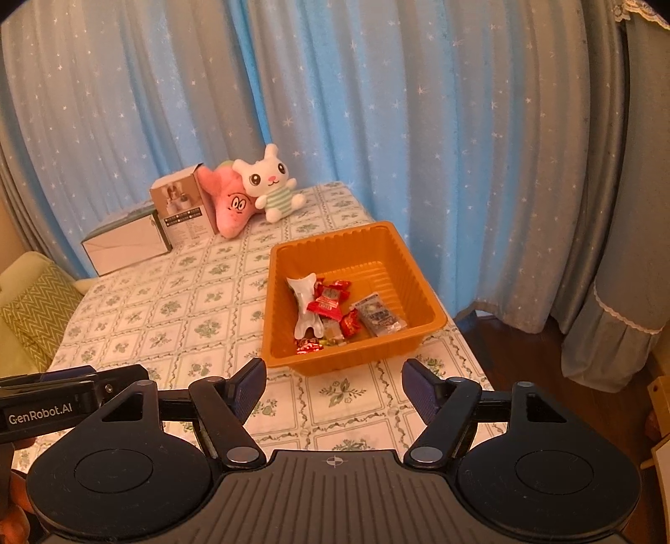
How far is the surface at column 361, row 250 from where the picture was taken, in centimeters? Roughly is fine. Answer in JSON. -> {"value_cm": 54}
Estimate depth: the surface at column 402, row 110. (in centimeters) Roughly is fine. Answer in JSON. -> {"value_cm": 81}
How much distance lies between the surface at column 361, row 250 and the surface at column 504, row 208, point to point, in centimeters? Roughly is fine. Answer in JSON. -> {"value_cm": 76}
